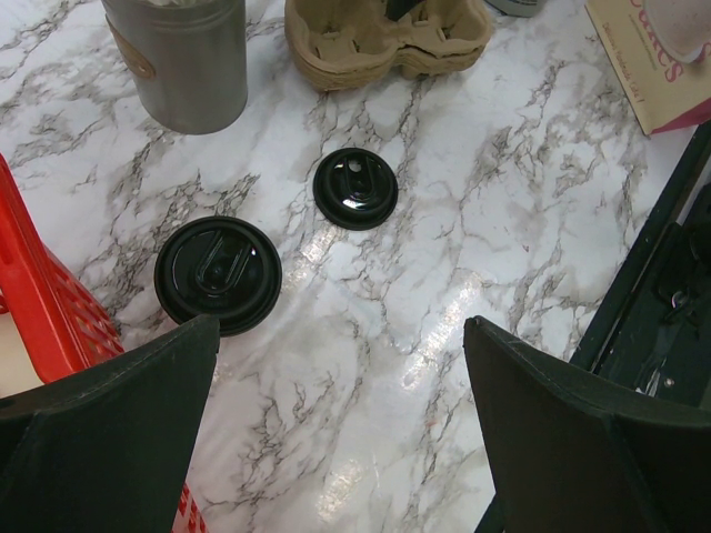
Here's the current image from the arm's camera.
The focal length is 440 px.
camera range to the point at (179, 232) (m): 0.311
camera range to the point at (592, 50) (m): 0.591
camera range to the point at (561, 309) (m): 0.482
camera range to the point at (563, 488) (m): 0.079
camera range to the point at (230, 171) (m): 0.431
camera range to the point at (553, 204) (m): 0.514
